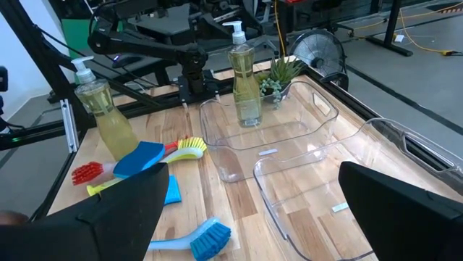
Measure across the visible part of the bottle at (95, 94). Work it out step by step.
True size ≈ 21.2 cm
Endpoints: (75, 59), (129, 152)
Size in pixels = sqrt((129 - 75)^2 + (152 - 59)^2) = 108 px
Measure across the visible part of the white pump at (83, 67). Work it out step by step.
True size ≈ 4.6 cm
Endpoints: (82, 57), (86, 83)
Size in pixels = sqrt((86 - 82)^2 + (83 - 57)^2) = 26 px
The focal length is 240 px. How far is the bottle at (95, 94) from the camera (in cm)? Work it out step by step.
Distance from the camera = focal length * true size / size in pixels = 240 * 21.2 / 108 = 47.1 cm
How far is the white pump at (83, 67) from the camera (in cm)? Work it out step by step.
Distance from the camera = focal length * true size / size in pixels = 240 * 4.6 / 26 = 42.5 cm
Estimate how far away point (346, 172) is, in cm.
10.1
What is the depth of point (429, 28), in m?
3.139
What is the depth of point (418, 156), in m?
0.443
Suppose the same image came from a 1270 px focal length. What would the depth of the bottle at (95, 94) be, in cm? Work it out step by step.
Distance from the camera = focal length * true size / size in pixels = 1270 * 21.2 / 108 = 249.3 cm
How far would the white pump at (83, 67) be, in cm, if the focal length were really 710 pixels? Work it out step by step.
Distance from the camera = focal length * true size / size in pixels = 710 * 4.6 / 26 = 125.6 cm
